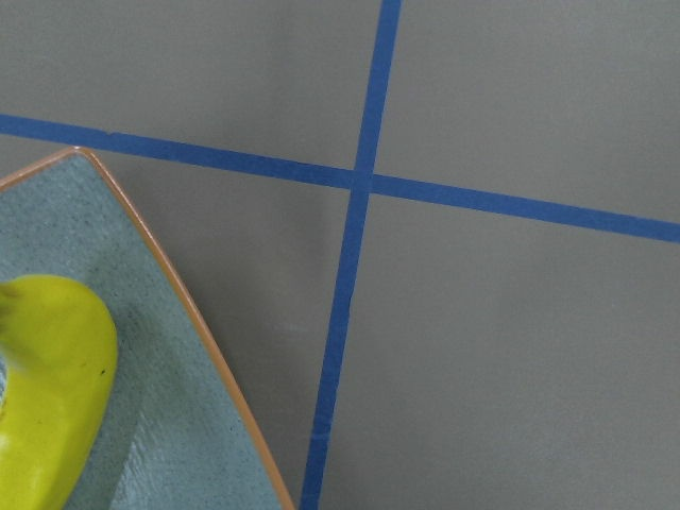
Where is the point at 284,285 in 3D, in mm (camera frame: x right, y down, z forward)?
(-30, 15, 264)

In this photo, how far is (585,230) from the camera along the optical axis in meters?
0.263

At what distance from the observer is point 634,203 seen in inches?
10.29

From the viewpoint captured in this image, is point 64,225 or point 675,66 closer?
point 64,225

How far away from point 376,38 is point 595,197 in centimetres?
14.2

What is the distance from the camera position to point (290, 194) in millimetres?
260

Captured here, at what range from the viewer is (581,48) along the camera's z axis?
25.5 centimetres

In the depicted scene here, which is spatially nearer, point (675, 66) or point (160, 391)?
point (160, 391)

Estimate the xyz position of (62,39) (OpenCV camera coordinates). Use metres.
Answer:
(-0.144, -0.113, 0.254)

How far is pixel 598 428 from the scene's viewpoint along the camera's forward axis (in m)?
0.270

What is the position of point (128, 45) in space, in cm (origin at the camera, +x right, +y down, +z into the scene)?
(-11.0, -11.0, 25.5)

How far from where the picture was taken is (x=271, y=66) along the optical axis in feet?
0.838

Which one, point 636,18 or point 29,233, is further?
point 636,18

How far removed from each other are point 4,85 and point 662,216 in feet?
1.159

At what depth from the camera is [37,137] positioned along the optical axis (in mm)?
257

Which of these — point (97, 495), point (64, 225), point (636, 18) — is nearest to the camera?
point (64, 225)

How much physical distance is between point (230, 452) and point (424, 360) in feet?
0.365

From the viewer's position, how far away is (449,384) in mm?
268

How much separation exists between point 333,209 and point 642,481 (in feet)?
0.750

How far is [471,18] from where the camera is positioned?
254 millimetres

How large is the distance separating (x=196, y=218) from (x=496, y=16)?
188 millimetres

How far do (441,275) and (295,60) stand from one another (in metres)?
0.136

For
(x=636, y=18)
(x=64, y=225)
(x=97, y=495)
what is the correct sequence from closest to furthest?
(x=64, y=225)
(x=97, y=495)
(x=636, y=18)
